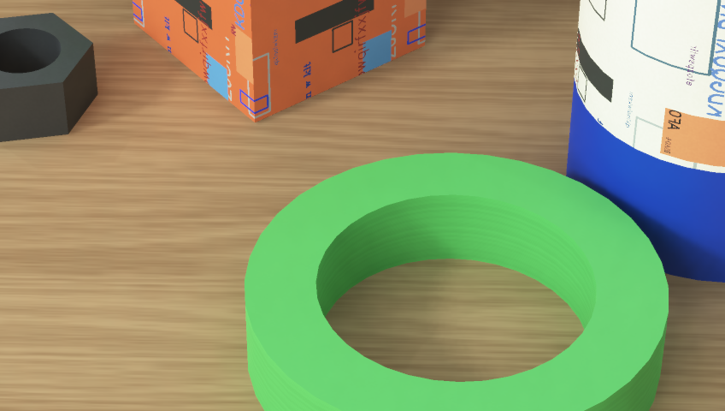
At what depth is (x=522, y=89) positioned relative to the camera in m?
0.678

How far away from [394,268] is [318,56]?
0.089 m

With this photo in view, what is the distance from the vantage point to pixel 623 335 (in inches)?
21.81

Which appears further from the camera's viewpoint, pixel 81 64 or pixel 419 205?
pixel 81 64

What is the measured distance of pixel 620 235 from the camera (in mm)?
585

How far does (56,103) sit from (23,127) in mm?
13

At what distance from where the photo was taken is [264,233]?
1.920ft

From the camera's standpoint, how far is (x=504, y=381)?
54.0 cm

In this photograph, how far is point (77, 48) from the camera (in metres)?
0.660

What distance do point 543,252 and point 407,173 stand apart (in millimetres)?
45

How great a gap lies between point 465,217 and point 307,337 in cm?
7.4

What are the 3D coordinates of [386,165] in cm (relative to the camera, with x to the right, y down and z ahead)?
(0.7, -1.2, 60.9)

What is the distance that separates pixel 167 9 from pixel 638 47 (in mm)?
178

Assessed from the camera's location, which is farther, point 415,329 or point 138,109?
point 138,109

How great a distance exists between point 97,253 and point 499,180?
0.119 metres

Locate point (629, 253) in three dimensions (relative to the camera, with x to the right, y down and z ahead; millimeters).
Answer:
(74, 13, 579)

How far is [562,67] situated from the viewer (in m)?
0.688

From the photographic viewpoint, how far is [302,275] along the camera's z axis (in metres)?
0.572

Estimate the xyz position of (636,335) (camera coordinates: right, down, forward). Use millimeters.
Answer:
(72, 34, 554)

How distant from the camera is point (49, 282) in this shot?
605 millimetres
